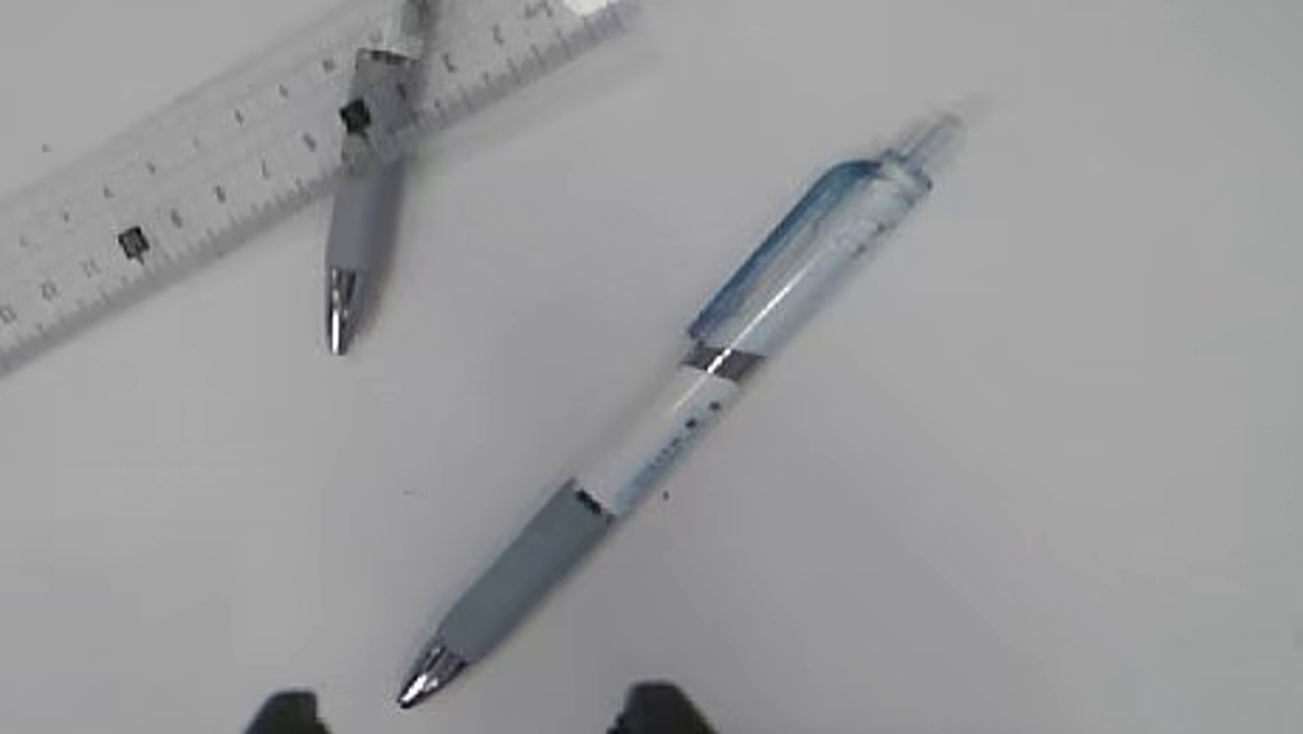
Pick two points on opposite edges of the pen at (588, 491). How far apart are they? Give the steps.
Physical size ~ 14.9 cm
Opposite edges: (398, 697), (938, 116)
Apparent size = sqrt((938 - 398)**2 + (697 - 116)**2) = 793 px
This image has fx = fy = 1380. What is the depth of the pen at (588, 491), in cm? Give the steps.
Distance from the camera = focal length * physical size / apparent size = 1380 * 14.9 / 793 = 25.9 cm
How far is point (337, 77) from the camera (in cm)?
26.0
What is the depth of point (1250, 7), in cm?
24.8
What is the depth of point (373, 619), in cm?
27.4
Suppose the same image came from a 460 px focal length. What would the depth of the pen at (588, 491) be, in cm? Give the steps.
Distance from the camera = focal length * physical size / apparent size = 460 * 14.9 / 793 = 8.6 cm
